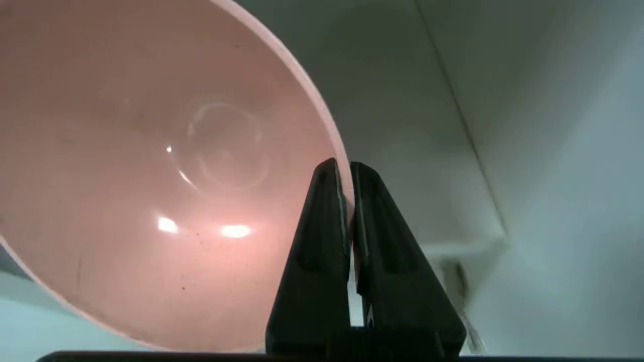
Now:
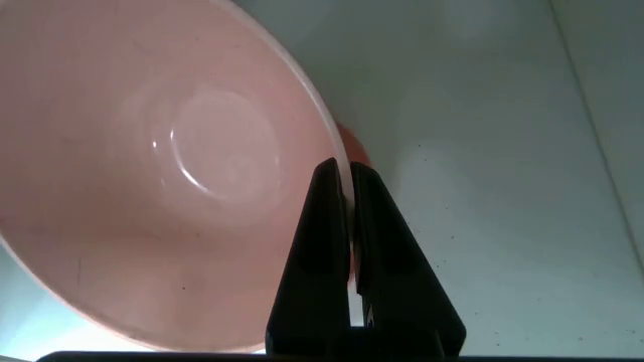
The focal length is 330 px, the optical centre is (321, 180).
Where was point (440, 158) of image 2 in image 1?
[356, 113]
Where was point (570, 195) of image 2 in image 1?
[434, 118]
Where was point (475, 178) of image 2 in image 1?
[378, 120]
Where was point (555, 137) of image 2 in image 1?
[425, 88]
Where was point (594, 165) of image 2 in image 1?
[447, 99]
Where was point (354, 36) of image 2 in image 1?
[293, 49]
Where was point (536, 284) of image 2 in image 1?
[416, 169]
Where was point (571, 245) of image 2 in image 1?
[435, 145]
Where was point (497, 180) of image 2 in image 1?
[392, 119]
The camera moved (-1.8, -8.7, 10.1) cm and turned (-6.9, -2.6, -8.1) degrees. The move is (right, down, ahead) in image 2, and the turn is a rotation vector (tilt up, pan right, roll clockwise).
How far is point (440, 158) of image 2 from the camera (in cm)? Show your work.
Match in image 1: (356, 113)
Lens distortion: small
Without the rotation = (356, 113) rotated by (6.9, 2.6, 8.1) degrees = (385, 77)
Shift in y = 77 - 158 = -81 px
Pixels from centre = 77 - 180 = -103 px
Depth = (focal length · move down - pixels from centre · move ahead) / shift = (330 · (-8.7) - (-103) · 10.1) / (-81) = (-2871 - (-1040.3)) / (-81) = -1830.7 / (-81) = 22.6 cm
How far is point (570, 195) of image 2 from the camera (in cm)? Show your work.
Match in image 1: (434, 118)
Lens distortion: small
Without the rotation = (434, 118) rotated by (6.9, 2.6, 8.1) degrees = (465, 93)
Shift in x = 465 - 570 = -105 px
Pixels from centre = 465 - 321 = 144 px
Depth = (focal length · move right - pixels from centre · move ahead) / shift = (330 · (-1.8) - 144 · 10.1) / (-105) = (-594 - 1454.4) / (-105) = -2048.4 / (-105) = 19.5 cm
